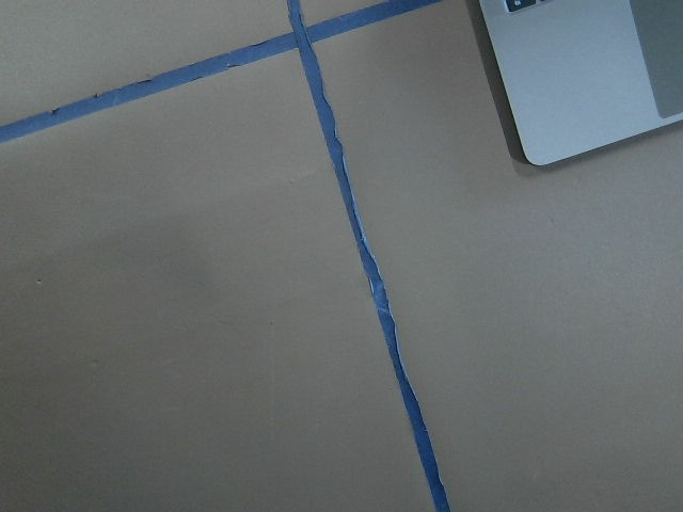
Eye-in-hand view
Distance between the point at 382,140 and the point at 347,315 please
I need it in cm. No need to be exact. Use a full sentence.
The distance from the point at 382,140 to the point at 347,315 is 11 cm.
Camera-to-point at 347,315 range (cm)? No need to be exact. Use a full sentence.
Looking through the camera, the point at 347,315 is about 32 cm away.
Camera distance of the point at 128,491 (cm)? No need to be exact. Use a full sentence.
From where the picture was taken, the point at 128,491 is about 34 cm away.
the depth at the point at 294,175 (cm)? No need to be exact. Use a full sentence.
By my estimate, the point at 294,175 is 32 cm from the camera.
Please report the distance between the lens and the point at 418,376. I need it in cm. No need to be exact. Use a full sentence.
Measured from the camera, the point at 418,376 is 33 cm away.
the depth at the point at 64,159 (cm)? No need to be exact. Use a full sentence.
The estimated depth of the point at 64,159 from the camera is 32 cm.
